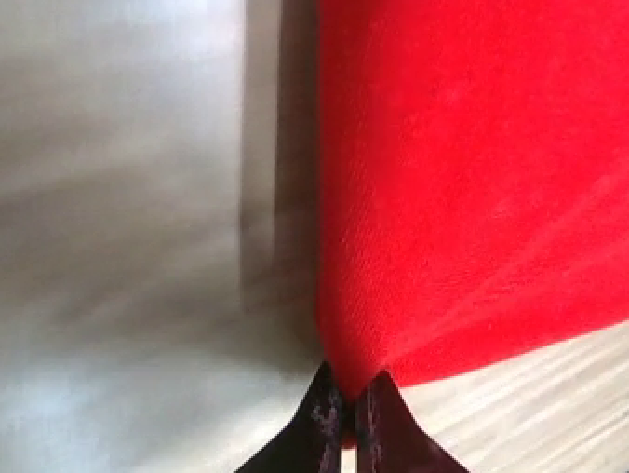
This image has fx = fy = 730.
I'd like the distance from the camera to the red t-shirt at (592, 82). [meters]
The camera is 0.136 meters from the red t-shirt at (592, 82).
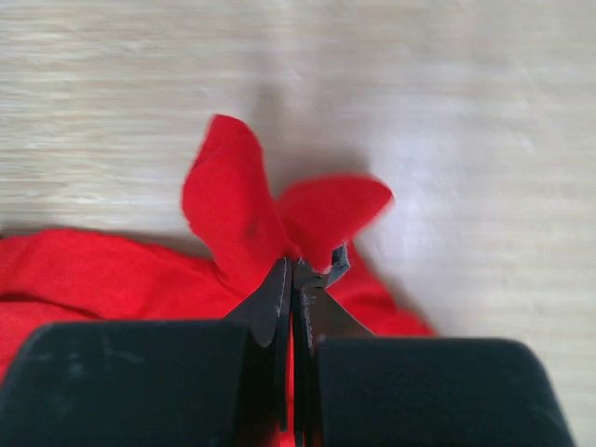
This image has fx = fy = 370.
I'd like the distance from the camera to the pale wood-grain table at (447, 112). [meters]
The camera is 0.233 meters from the pale wood-grain table at (447, 112).
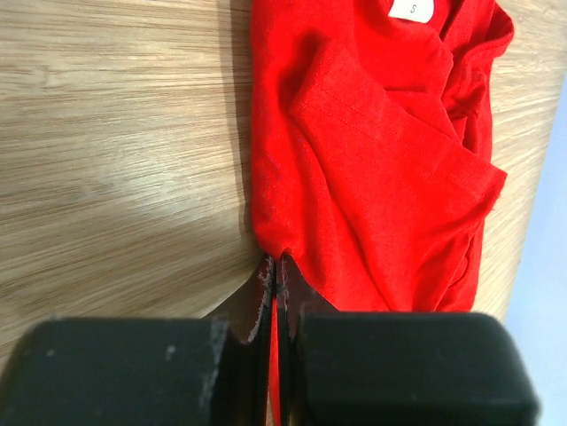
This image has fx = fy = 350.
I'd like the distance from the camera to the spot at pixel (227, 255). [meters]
The camera is 0.135 meters from the spot at pixel (227, 255).
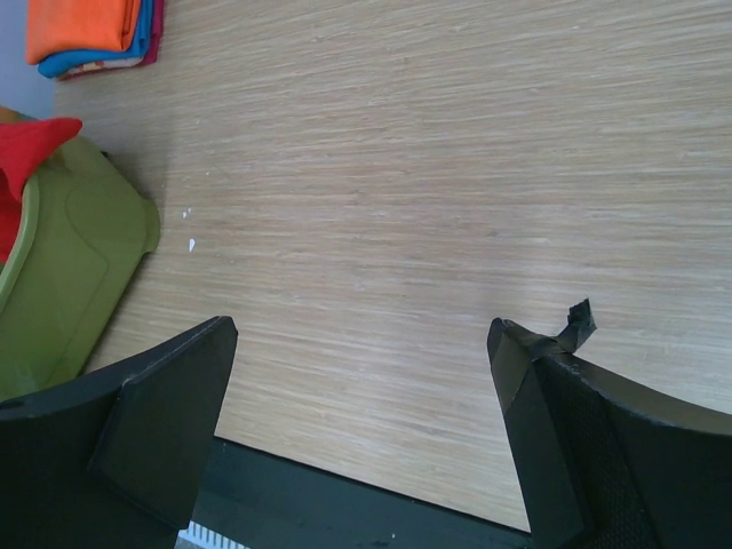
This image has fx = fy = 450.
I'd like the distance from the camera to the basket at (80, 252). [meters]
The camera is 0.486 meters from the basket at (80, 252).
